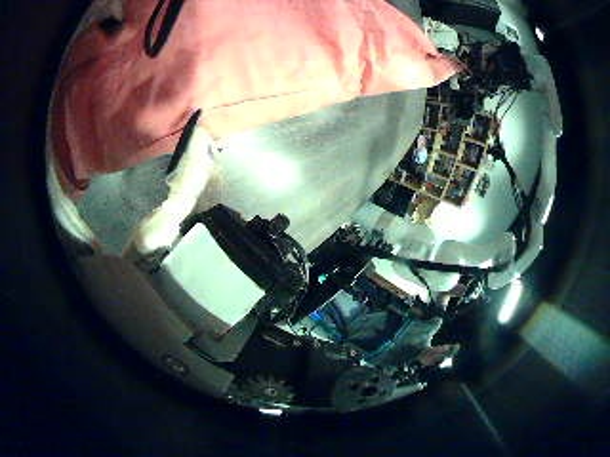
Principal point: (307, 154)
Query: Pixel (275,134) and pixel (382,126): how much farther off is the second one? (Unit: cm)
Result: That's about 15.5 cm.
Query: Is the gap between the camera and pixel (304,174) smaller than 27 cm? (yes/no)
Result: yes
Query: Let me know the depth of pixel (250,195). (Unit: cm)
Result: Pixel (250,195) sits about 15.2 cm away.
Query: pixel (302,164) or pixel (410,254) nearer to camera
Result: The closer one is pixel (302,164).
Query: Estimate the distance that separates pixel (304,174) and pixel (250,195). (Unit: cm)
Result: I'd say 7.5 cm.
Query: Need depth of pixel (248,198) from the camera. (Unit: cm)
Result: It's roughly 15.1 cm from the lens.
